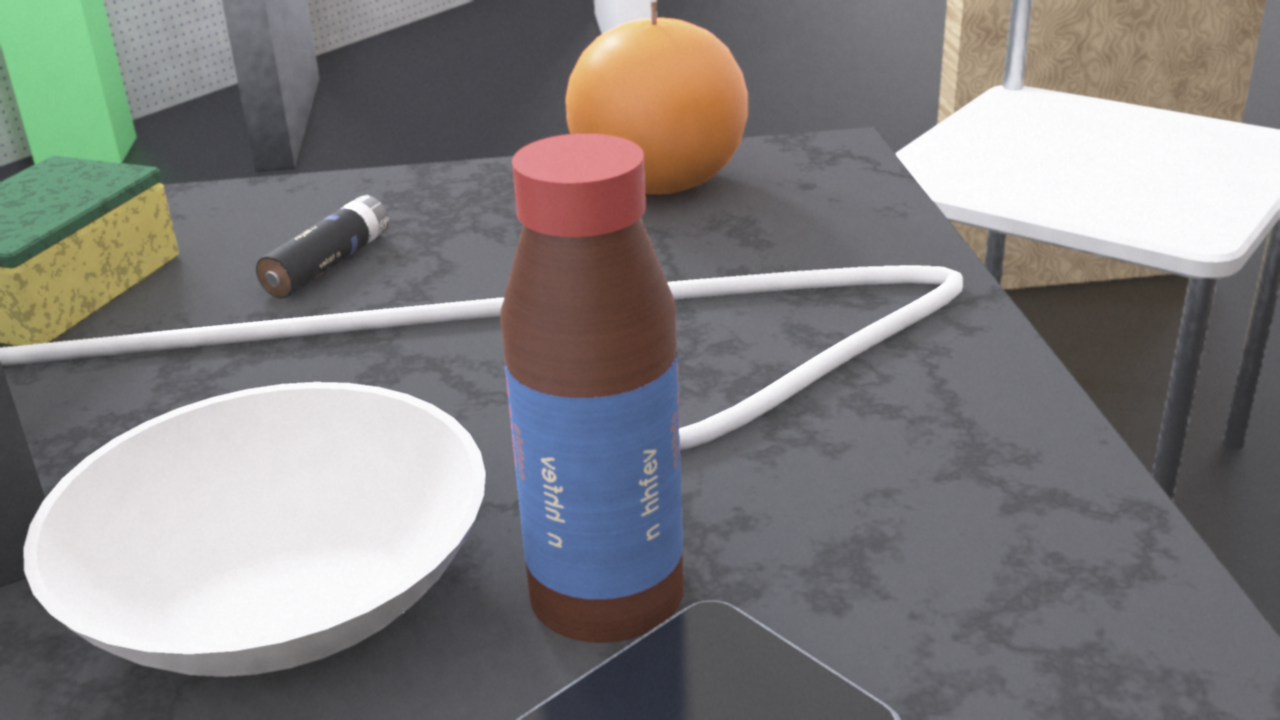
the bowl near (256,527) camera distance: 39.1 centimetres
line length the battery near (321,246) to the sponge near (76,242): 9.1 centimetres
the surface at (453,33) to the sponge near (76,242) depth separation: 330.1 centimetres
z offset the battery near (321,246) from the surface at (137,419): 8.1 centimetres
the surface at (591,687) depth estimate: 32.3 centimetres
